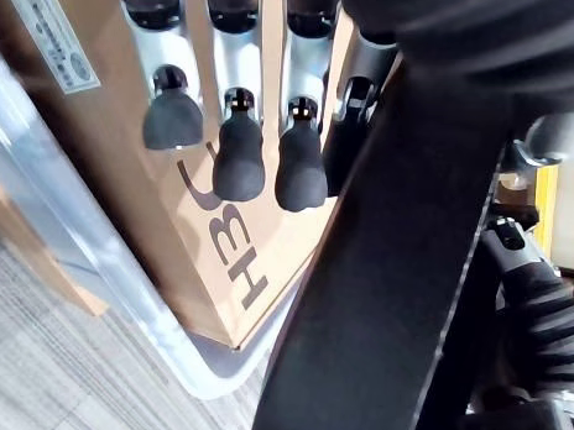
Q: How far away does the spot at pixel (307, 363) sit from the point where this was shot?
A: 9.4 cm, roughly.
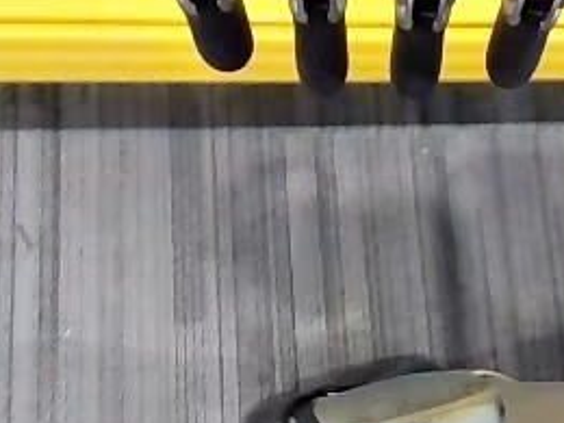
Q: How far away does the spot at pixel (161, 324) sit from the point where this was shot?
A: 61.8 cm, roughly.
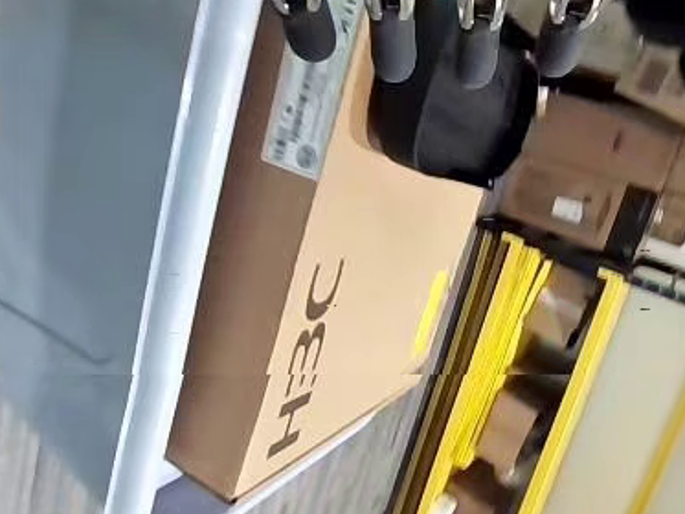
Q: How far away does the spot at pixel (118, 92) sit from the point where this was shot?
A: 43.8 cm, roughly.
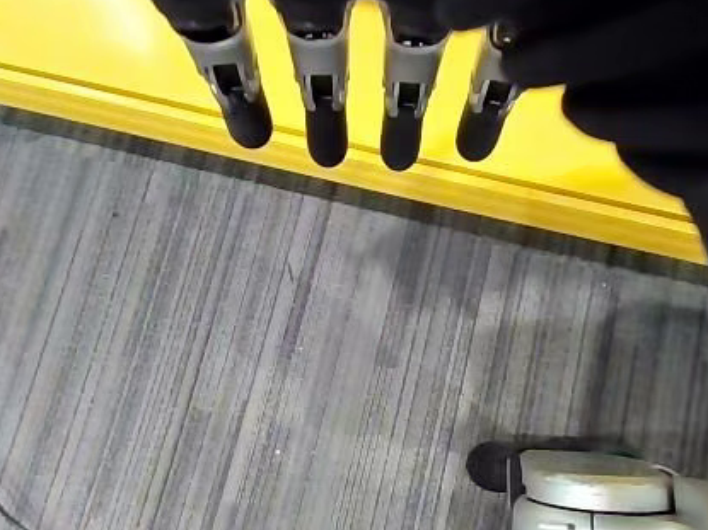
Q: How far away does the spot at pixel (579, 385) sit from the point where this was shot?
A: 58.9 cm, roughly.
